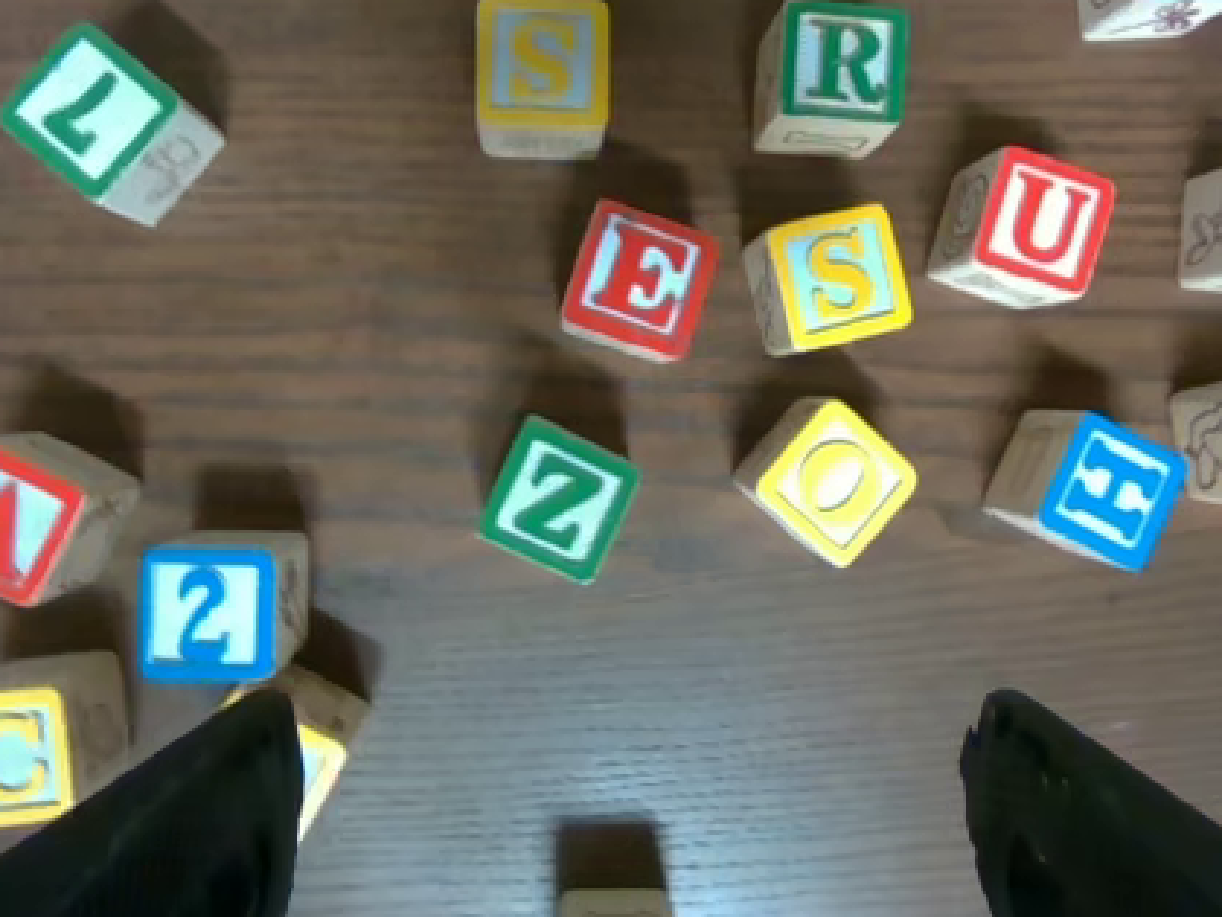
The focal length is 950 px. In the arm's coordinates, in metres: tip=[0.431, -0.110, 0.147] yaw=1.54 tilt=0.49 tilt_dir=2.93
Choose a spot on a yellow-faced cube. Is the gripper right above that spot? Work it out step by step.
Yellow-faced cube: at (830, 478)
Where the gripper would land: (569, 568)
Offset right in the picture ~ 0.061 m
Offset up in the picture ~ 0.021 m
Picture right, in the arm's axes = (cos(yaw), sin(yaw)) = (cos(1.54), sin(1.54)) = (0.031, 1.000)
Picture up, in the arm's axes = (-sin(yaw), cos(yaw)) = (-1.000, 0.031)
Move = offset right * picture right + offset up * picture up = 0.061 * (0.031, 1.000) + 0.021 * (-1.000, 0.031) = (-0.019, 0.062) m
Goal = tip + move = (0.431, -0.110) + (-0.019, 0.062) = (0.412, -0.048) m
Distance to move = sqrt((-0.019)**2 + 0.062**2) = 0.065 m
Lined up (within 0.02 m)? 0.065 >= 0.02, so no
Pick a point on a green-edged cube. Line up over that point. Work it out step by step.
Green-edged cube: at (565, 487)
Where the gripper would land: (569, 568)
Offset right in the picture ~ -0.001 m
Offset up in the picture ~ 0.019 m
Picture right, in the arm's axes = (cos(yaw), sin(yaw)) = (cos(1.54), sin(1.54)) = (0.031, 1.000)
Picture up, in the arm's axes = (-sin(yaw), cos(yaw)) = (-1.000, 0.031)
Move = offset right * picture right + offset up * picture up = -0.001 * (0.031, 1.000) + 0.019 * (-1.000, 0.031) = (-0.019, 0.000) m
Goal = tip + move = (0.431, -0.110) + (-0.019, 0.000) = (0.412, -0.110) m
Distance to move = sqrt((-0.019)**2 + 0.000**2) = 0.019 m
Already lined up (within 0.02 m)? 0.019 < 0.02, so yes
